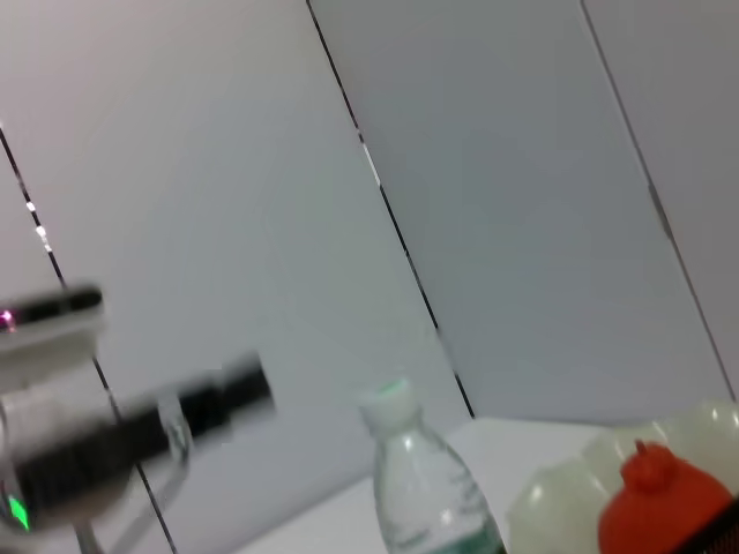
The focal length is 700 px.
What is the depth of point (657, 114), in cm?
55.9
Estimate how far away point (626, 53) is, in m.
0.563
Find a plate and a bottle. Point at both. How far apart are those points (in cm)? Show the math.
Plate: at (566, 495), depth ≈ 50.1 cm
Bottle: at (422, 484), depth ≈ 36.8 cm
Gap across the image ≈ 12.0 cm
Depth gap = 50.1 - 36.8 = 13.3 cm
Total distance = sqrt(gap across the image^2 + depth gap^2) = sqrt(12.0^2 + 13.3^2) = 17.9 cm
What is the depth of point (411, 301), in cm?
94.8
